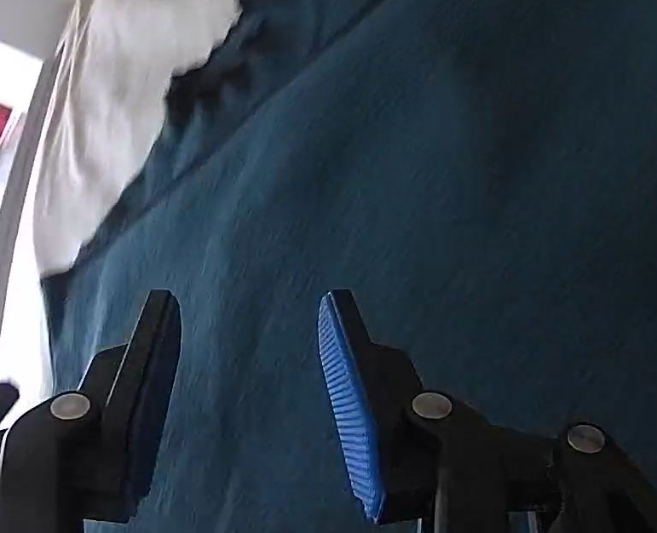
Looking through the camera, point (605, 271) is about 12.9 cm away.
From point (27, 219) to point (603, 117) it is 79.5 cm.
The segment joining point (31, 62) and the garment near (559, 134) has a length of 211.1 cm.
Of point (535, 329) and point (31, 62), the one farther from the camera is point (31, 62).
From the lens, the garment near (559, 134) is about 14.4 cm away.
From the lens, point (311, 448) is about 19.4 cm away.
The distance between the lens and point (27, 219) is 71.3 cm.
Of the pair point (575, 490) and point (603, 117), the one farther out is point (603, 117).
